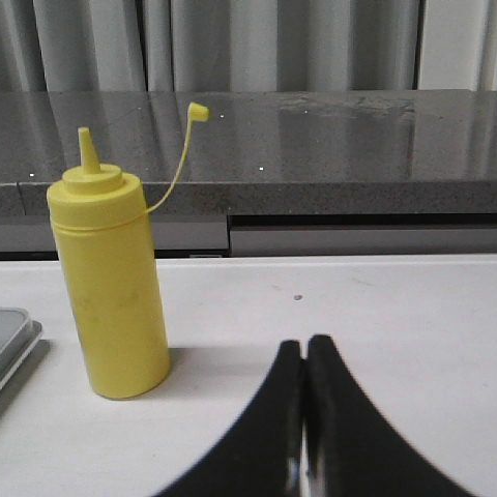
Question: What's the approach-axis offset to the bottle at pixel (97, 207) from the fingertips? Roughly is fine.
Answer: 0.21 m.

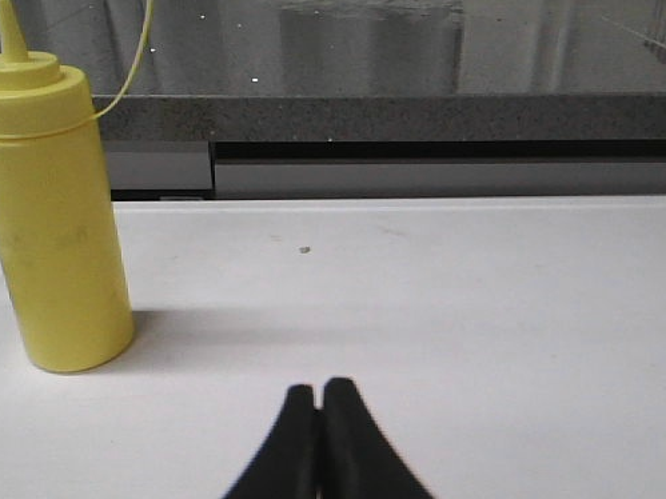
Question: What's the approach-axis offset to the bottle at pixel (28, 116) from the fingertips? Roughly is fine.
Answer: 0.21 m.

